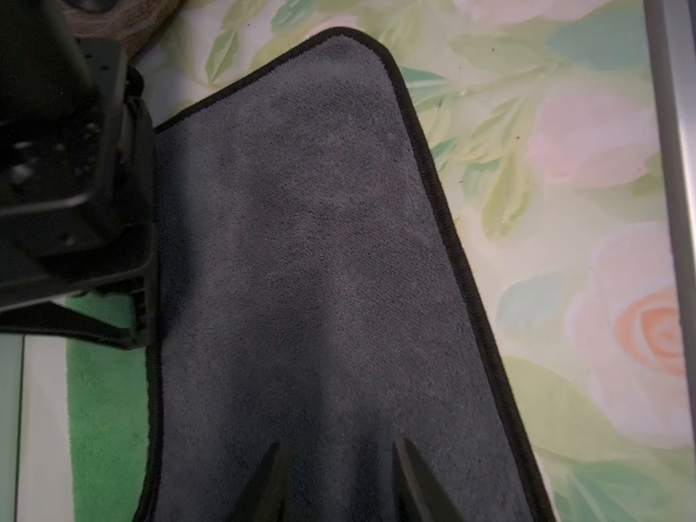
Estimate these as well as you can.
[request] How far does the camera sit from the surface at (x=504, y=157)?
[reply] About 14.1 centimeters from the camera.
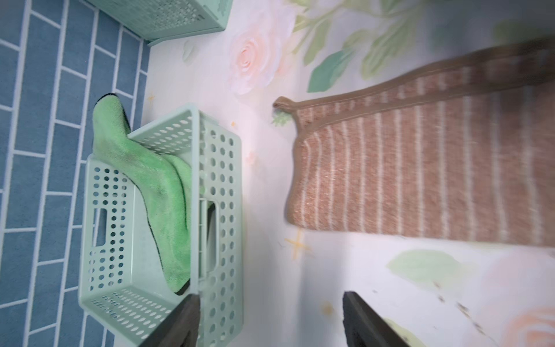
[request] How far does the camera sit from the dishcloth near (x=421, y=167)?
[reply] About 15.7 centimeters from the camera.
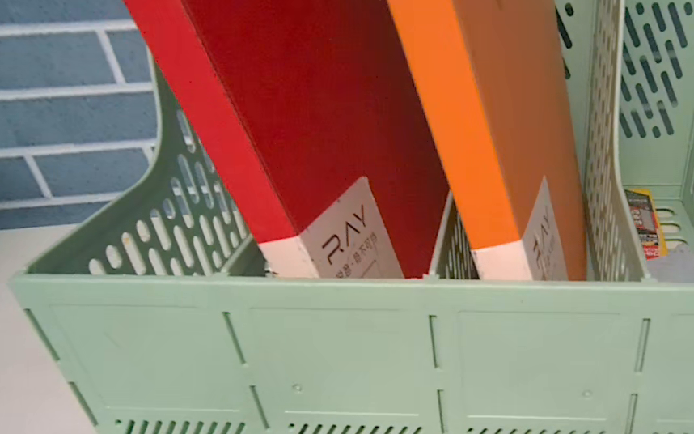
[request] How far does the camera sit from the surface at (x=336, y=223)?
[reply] About 24.6 centimeters from the camera.
